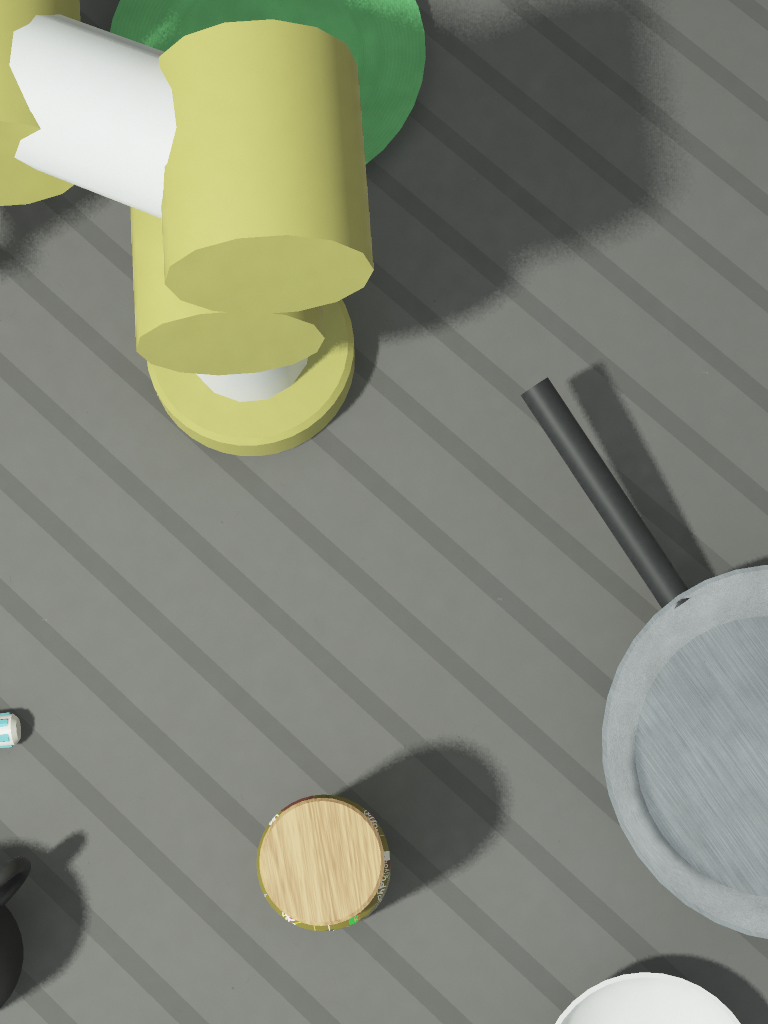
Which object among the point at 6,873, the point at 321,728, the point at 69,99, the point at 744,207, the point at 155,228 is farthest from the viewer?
the point at 744,207

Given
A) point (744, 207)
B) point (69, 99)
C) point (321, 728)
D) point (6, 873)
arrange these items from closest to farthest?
point (69, 99) < point (6, 873) < point (321, 728) < point (744, 207)

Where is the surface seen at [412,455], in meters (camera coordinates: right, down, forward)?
(0.020, -0.039, 1.161)

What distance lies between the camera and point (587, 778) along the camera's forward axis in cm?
110.8

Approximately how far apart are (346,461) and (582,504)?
16.6 centimetres

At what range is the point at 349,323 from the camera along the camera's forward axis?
115.0 cm

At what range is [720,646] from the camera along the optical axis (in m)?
1.123

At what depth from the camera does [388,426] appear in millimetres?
1166

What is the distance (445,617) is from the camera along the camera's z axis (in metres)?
1.134

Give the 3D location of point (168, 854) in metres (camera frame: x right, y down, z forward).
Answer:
(-0.142, 0.225, 1.098)

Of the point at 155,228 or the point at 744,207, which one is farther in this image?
the point at 744,207

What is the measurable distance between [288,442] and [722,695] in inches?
13.32

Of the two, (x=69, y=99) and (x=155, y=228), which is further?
(x=155, y=228)

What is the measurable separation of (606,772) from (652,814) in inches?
2.31

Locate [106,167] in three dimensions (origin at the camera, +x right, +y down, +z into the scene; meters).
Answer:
(-0.146, -0.181, 0.880)

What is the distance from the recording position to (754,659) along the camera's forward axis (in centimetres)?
112.1

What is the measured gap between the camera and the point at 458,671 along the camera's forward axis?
1.125m

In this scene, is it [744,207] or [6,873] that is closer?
[6,873]

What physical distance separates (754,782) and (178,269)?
0.524m

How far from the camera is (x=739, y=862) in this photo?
1090 millimetres

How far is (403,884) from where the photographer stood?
1092 mm

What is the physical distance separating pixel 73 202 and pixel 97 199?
0.057 feet

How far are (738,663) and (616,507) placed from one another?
0.138 metres
